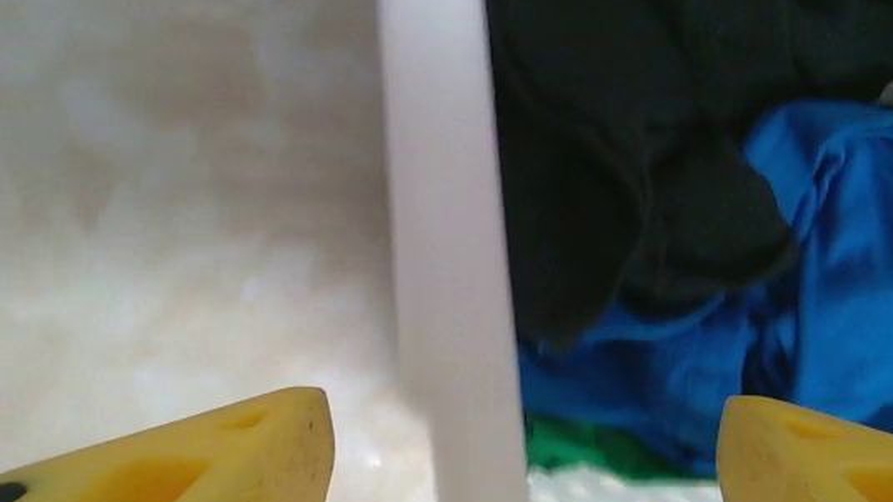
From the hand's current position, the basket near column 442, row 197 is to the left.
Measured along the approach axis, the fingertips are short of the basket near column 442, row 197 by 17 mm.
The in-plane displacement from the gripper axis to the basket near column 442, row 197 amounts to 13 mm left and 28 mm up.
